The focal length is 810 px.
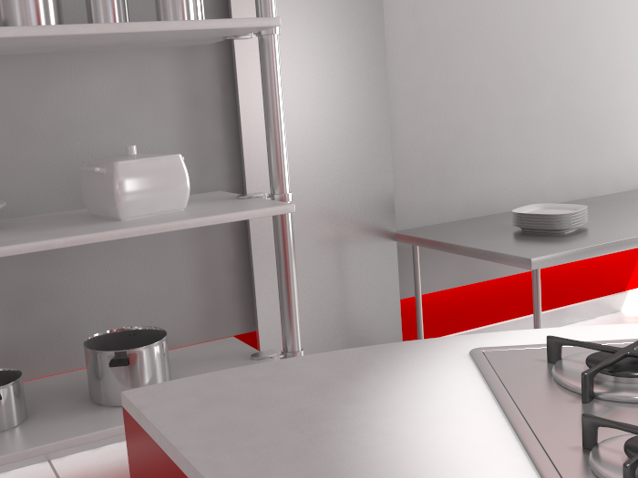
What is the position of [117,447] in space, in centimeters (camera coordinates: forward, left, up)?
(294, 74, -76)

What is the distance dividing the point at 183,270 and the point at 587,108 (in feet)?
6.37

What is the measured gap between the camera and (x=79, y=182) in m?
2.51

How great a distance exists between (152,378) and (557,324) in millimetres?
2423

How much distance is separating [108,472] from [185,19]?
1563mm

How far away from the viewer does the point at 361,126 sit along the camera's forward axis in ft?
9.60

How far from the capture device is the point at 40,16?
1968 millimetres

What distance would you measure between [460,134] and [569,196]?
0.66 m

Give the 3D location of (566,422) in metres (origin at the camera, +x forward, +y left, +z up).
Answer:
(0.81, -0.24, -0.18)

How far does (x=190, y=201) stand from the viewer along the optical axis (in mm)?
2468

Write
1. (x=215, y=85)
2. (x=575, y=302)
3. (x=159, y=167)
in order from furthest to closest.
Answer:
(x=575, y=302), (x=215, y=85), (x=159, y=167)

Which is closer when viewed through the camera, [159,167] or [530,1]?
[159,167]

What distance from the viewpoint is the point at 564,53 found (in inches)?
136

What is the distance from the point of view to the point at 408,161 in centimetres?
314

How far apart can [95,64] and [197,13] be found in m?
0.42

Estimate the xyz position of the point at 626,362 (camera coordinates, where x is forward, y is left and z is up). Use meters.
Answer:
(0.91, -0.33, -0.13)

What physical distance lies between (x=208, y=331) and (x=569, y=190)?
174cm

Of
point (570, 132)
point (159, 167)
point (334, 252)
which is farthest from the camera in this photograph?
point (570, 132)

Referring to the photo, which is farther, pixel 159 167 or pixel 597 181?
pixel 597 181

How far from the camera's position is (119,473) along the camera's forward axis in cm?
272

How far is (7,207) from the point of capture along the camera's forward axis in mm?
2411

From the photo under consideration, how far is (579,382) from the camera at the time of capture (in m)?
0.89

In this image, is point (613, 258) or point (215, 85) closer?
point (215, 85)
